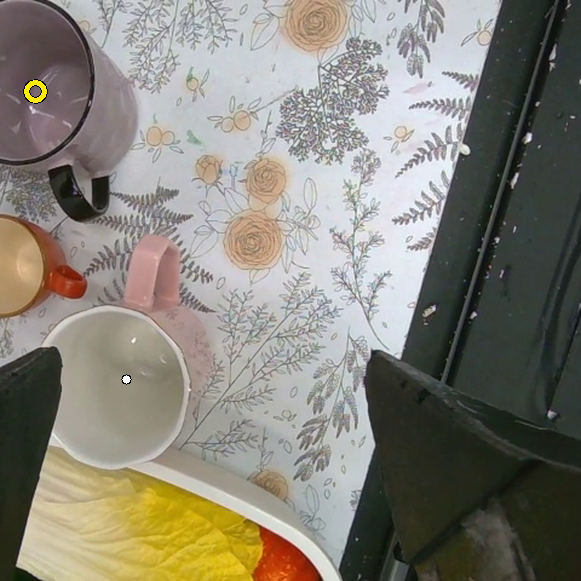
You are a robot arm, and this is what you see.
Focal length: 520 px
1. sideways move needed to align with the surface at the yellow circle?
Left: 12.4 centimeters
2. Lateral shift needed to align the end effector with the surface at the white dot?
Left: 6.0 centimeters
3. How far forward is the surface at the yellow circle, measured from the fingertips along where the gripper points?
25.9 centimeters
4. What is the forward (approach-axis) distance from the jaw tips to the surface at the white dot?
10.5 centimeters
